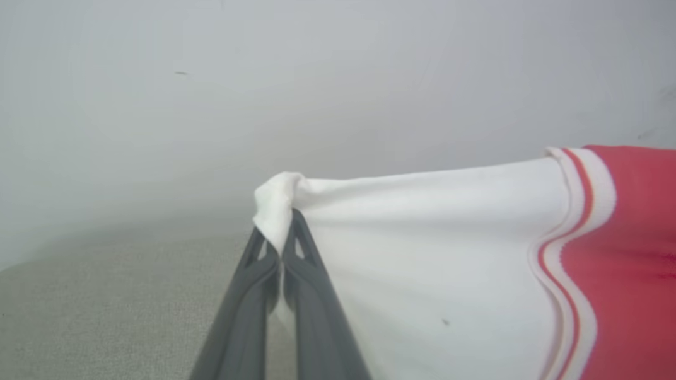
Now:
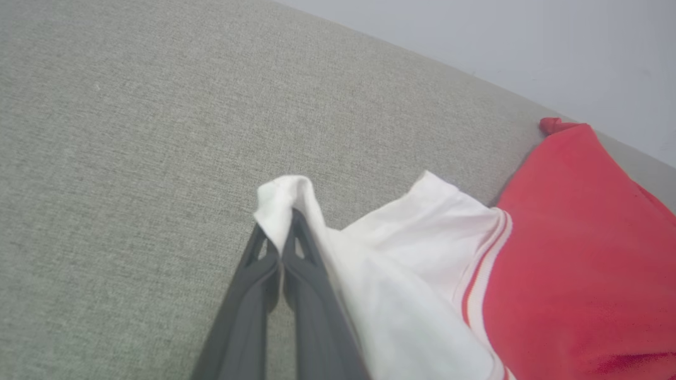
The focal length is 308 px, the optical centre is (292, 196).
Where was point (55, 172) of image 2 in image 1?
out of view
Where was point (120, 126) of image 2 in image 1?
out of view
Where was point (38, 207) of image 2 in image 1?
out of view
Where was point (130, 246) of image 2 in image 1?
out of view
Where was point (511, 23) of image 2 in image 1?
[461, 155]
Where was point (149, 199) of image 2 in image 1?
out of view
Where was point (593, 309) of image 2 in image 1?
out of view
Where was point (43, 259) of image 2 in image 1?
out of view
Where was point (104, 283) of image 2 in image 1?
out of view
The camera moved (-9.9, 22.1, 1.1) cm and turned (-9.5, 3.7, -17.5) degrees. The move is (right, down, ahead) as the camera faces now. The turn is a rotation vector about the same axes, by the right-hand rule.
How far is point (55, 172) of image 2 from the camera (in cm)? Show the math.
Match in image 1: out of view, so can't triangulate
Depth by eye ≈ 15.1 cm
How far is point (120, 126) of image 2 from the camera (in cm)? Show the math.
Match in image 1: out of view, so can't triangulate
Depth by eye ≈ 17.7 cm
